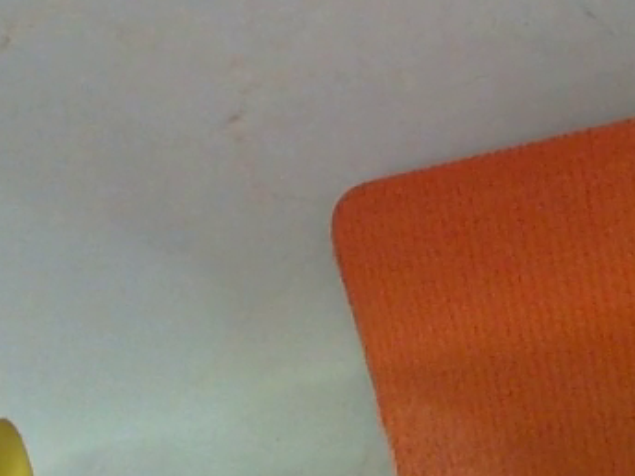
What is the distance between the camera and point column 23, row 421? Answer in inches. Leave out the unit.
5.3
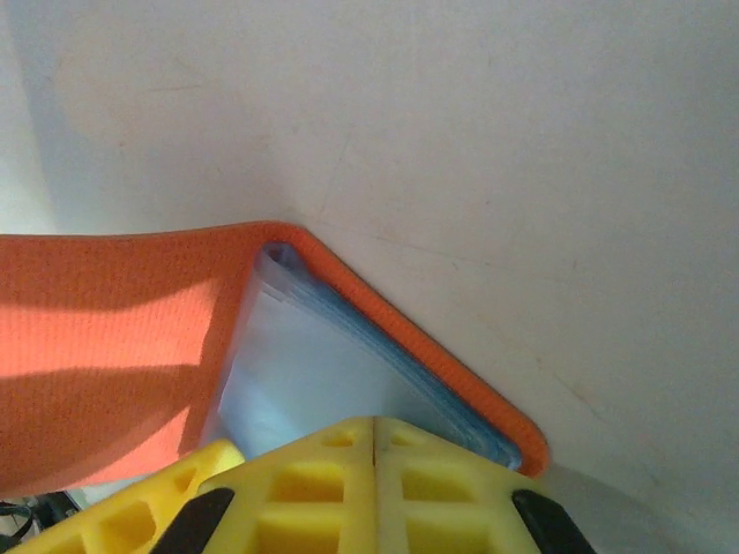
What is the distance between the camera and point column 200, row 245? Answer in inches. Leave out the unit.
3.7
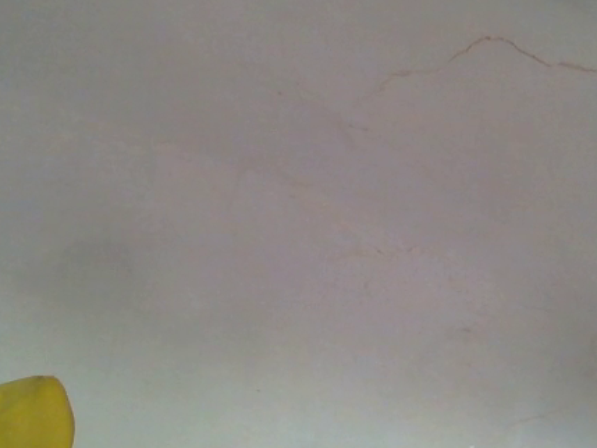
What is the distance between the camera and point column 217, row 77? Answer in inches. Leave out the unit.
7.6
